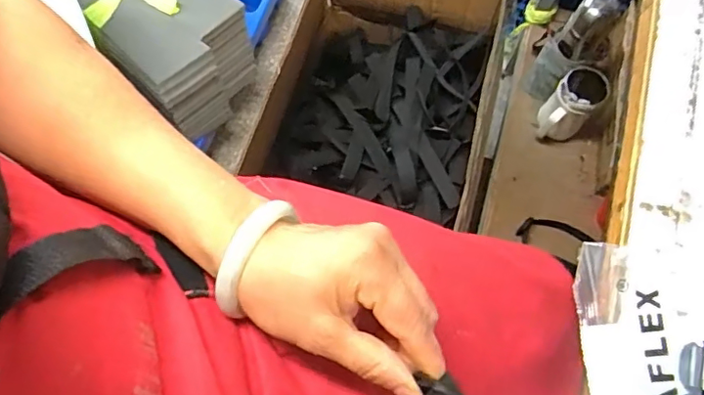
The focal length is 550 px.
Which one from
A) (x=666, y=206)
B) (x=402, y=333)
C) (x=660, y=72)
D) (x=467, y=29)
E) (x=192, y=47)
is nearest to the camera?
(x=402, y=333)

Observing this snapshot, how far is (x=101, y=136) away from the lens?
0.298m

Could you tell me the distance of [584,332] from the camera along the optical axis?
0.325m

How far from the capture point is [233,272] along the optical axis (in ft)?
0.941

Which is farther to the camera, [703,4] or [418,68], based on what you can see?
[418,68]

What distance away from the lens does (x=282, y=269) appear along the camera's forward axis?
276 millimetres

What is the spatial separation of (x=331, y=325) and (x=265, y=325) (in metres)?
0.036

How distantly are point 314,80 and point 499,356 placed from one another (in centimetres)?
70.3

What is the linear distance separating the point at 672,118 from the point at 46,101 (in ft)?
1.310

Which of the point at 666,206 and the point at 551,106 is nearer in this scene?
the point at 666,206

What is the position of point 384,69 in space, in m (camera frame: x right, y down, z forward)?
(0.057, -0.222, 0.956)

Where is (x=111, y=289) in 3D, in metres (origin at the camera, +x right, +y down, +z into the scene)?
(-0.108, 0.042, 0.247)

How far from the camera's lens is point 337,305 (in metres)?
0.267

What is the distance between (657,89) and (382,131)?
1.728 ft

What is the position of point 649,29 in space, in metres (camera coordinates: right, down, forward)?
(0.227, -0.128, 0.420)

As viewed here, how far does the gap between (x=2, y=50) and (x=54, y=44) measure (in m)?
0.026

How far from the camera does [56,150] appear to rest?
29.8cm

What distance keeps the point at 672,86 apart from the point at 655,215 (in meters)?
0.100

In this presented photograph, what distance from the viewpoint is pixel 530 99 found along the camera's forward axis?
1.045 m

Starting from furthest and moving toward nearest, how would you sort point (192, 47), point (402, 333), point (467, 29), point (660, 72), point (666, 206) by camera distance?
point (467, 29)
point (192, 47)
point (660, 72)
point (666, 206)
point (402, 333)

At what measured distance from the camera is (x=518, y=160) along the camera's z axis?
1.003m

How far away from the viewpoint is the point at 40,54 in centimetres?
30.2

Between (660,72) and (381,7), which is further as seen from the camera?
(381,7)
